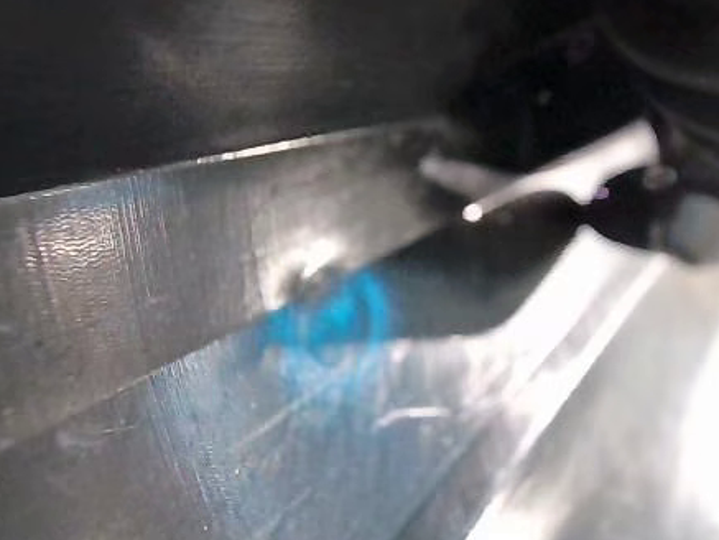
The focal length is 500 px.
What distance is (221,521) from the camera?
7.6 cm

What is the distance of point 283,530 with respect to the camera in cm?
8.3

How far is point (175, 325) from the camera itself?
6.8 centimetres

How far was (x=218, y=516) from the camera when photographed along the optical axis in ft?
0.247

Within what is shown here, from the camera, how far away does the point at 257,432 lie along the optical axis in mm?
78

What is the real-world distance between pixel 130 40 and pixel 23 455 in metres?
0.048

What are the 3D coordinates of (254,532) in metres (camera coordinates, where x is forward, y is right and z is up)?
(0.080, -0.016, -0.040)

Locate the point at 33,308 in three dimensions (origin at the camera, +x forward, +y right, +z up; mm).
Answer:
(58, -35, -4)

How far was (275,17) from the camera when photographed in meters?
0.061

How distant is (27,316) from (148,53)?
33 millimetres

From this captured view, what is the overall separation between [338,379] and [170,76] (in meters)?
0.053

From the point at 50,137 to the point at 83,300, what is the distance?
1.8cm

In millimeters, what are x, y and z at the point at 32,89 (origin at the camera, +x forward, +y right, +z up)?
(51, -32, 18)

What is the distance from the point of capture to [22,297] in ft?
0.186

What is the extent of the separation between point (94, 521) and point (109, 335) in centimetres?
2.2

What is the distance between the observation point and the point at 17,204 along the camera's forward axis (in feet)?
0.180

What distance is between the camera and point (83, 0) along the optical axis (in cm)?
6.1
